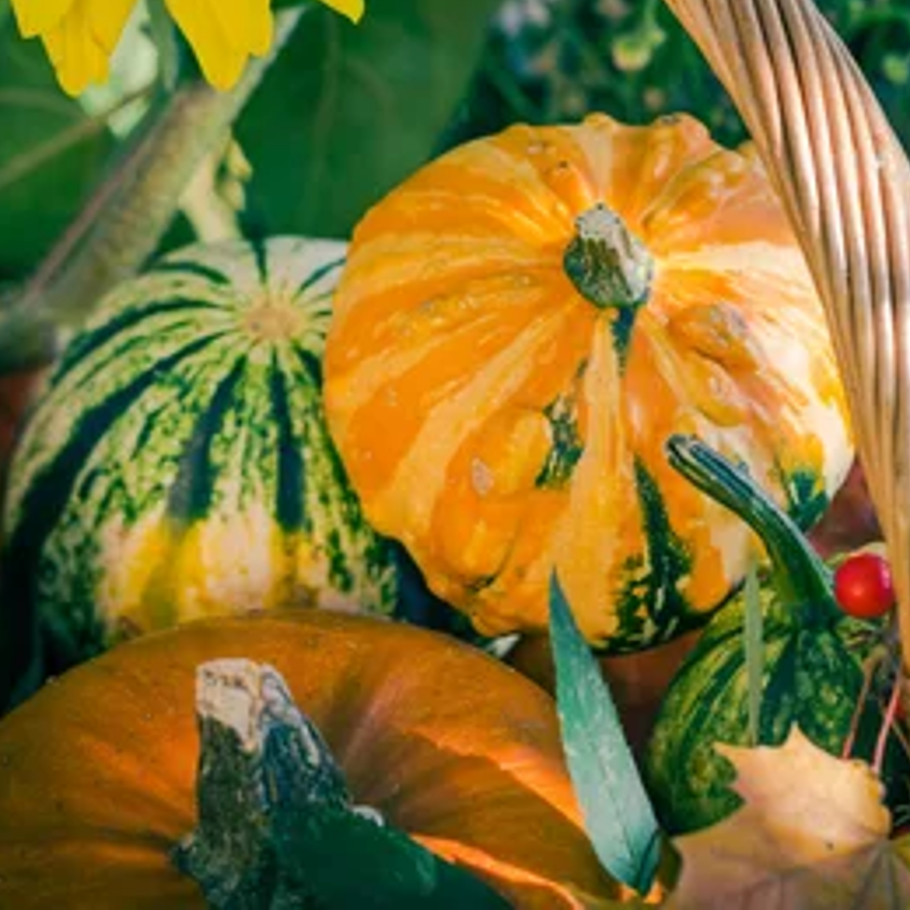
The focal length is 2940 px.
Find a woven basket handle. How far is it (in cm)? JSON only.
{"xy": [848, 257], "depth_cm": 63.1}
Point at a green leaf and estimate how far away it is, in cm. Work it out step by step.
Location: (600, 754)
Endpoints: (551, 579), (642, 890)
Size in pixels = sqrt((642 - 551)^2 + (890 - 579)^2) = 324 px
Physical size: about 6.8 cm
Depth = focal length * physical size / size in pixels = 2940 * 6.8 / 324 = 61.7 cm
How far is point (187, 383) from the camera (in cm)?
75.2
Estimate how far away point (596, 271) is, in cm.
71.9
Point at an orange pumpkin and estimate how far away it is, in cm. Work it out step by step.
Location: (579, 376)
Endpoints: (530, 628), (628, 131)
Size in pixels = sqrt((628 - 530)^2 + (628 - 131)^2) = 507 px
Physical size: about 12.5 cm
Depth = focal length * physical size / size in pixels = 2940 * 12.5 / 507 = 72.5 cm
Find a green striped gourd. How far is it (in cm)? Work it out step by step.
Location: (194, 456)
Endpoints: (110, 645), (281, 239)
Size in pixels = sqrt((281 - 110)^2 + (645 - 239)^2) = 441 px
Physical size: about 11.2 cm
Depth = focal length * physical size / size in pixels = 2940 * 11.2 / 441 = 74.7 cm
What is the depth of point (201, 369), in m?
0.756
